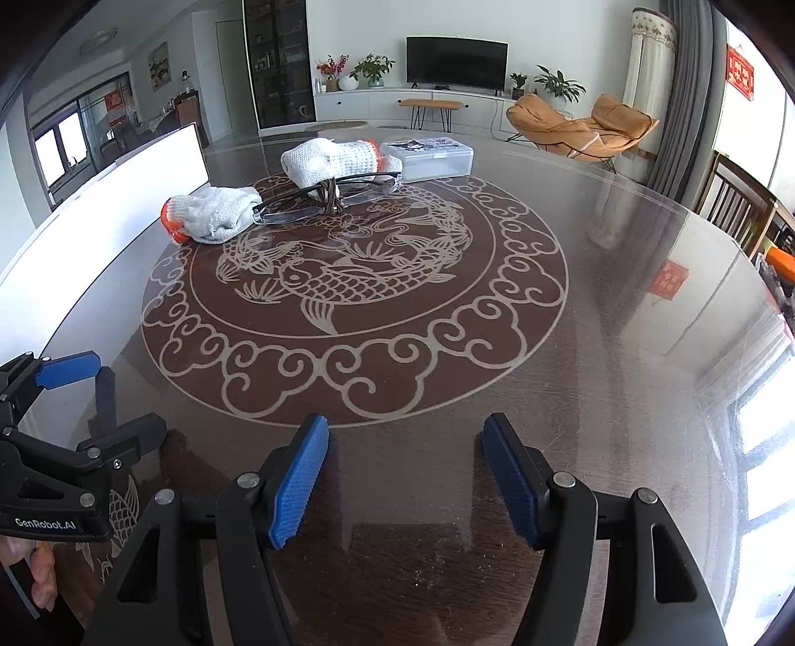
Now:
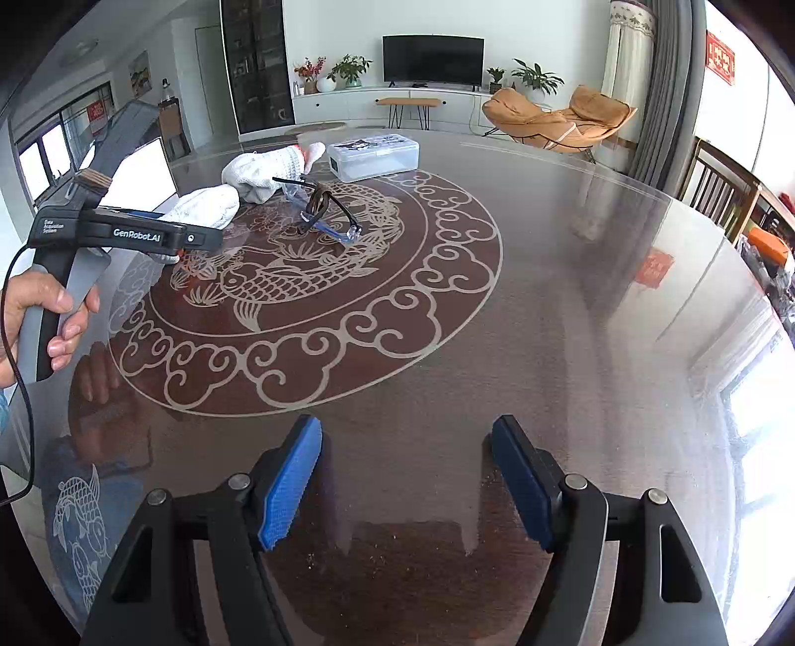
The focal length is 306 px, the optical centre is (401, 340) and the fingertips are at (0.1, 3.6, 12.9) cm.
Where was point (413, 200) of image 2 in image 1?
[473, 206]
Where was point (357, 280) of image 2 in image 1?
[437, 285]
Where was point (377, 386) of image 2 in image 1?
[472, 396]
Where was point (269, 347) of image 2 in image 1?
[350, 352]
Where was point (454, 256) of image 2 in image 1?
[525, 268]
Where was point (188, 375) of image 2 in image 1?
[252, 379]
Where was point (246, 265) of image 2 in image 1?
[308, 261]
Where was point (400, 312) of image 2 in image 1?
[485, 322]
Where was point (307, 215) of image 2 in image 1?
[369, 213]
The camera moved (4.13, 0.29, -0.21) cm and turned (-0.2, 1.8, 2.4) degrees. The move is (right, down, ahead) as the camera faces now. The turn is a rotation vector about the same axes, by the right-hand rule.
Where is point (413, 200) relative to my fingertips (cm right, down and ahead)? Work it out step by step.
Match in image 1: (473, 206)
Lens distortion: too large to triangulate
Depth: about 25.3 cm
Right of the camera: about 1.0 cm
Down from the camera: about -12.6 cm
Offset = (right, down, depth) - fingertips = (1.0, -12.6, 25.3) - (0.1, 3.6, 12.9) = (0.9, -16.2, 12.4) cm
Would closing now pinch that exact spot? no
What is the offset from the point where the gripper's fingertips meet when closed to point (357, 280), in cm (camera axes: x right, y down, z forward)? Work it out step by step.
Match in image 1: (437, 285)
Lens distortion: small
Without the rotation = (437, 285) rotated by (0.2, -1.8, -2.4) degrees = (425, 283)
Parallax in x = 425 - 357 = 68 px
Pixels from centre = 425 - 401 = 24 px
Depth = (focal length * move right - pixels from centre * move ahead) / parallax = (306 * 4.13 - 24 * (-0.21)) / 68 = (1263.78 - (-5.04)) / 68 = 1268.82 / 68 = 18.7 cm
Right of the camera = (x - centre x) * depth / focal length = (357 - 401) * 18.7 / 306 = -2.7 cm
Down from the camera = (y - centre y) * depth / focal length = (280 - 340) * 18.7 / 306 = -3.7 cm
Offset = (right, down, depth) - fingertips = (-2.7, -3.7, 18.7) - (0.1, 3.6, 12.9) = (-2.8, -7.3, 5.8) cm
Would closing now pinch that exact spot? no
